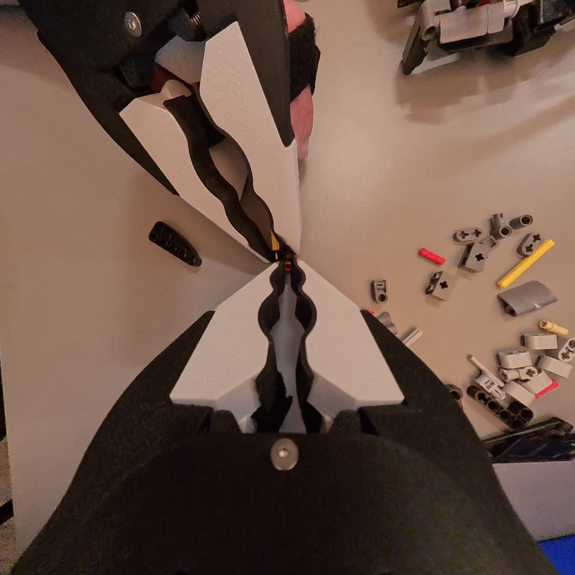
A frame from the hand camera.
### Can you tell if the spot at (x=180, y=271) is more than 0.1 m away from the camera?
yes

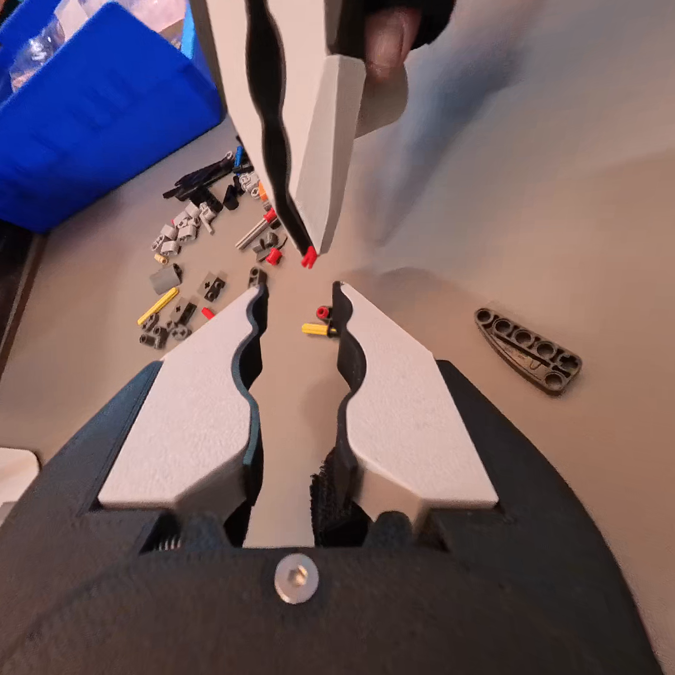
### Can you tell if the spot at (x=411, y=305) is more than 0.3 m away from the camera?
no

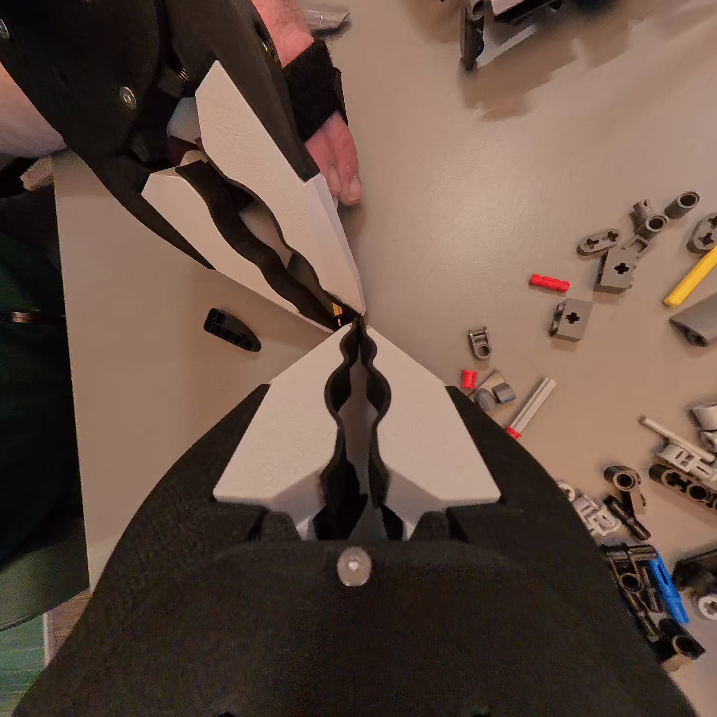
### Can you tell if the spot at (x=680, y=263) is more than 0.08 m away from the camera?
yes

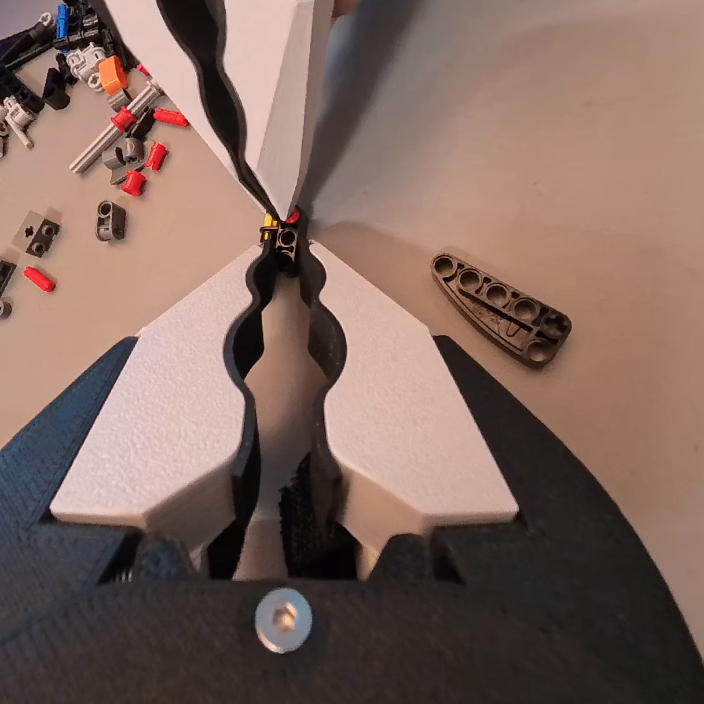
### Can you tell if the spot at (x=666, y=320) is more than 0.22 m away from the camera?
no

